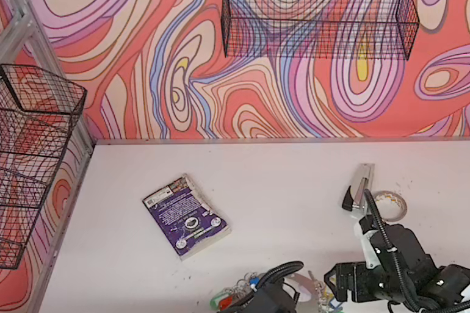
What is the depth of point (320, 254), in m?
0.986
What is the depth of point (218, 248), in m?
1.014
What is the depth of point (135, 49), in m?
1.062
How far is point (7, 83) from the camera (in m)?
0.855
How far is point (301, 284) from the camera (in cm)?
96.0
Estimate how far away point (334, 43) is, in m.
1.072
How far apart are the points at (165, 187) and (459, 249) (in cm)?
71.5
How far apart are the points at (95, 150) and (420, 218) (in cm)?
87.5
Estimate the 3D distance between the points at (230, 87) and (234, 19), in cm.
23.1
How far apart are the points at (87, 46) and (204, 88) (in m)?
0.286
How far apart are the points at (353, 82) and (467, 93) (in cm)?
30.8
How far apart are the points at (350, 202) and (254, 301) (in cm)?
46.9
